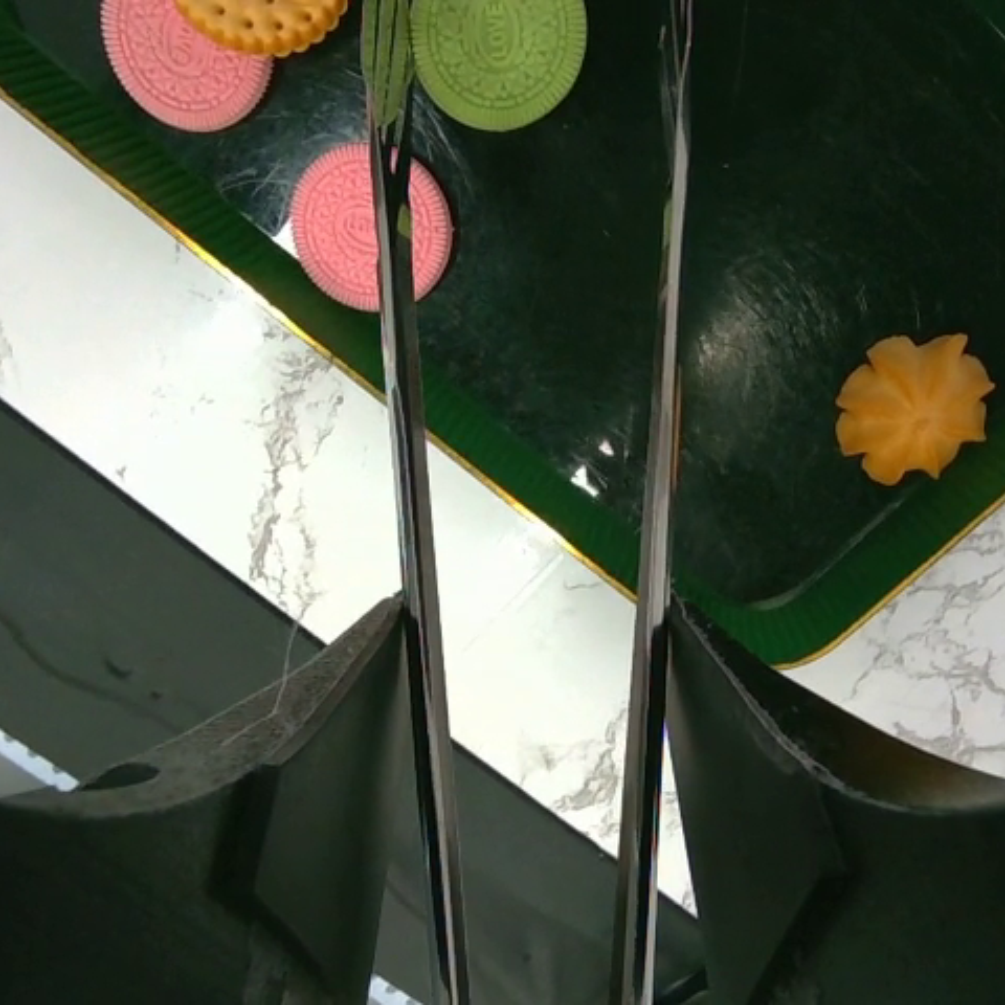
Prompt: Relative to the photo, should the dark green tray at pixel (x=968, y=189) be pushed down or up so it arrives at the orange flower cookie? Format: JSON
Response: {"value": "down"}

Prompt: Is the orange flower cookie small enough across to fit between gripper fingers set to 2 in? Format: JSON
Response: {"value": true}

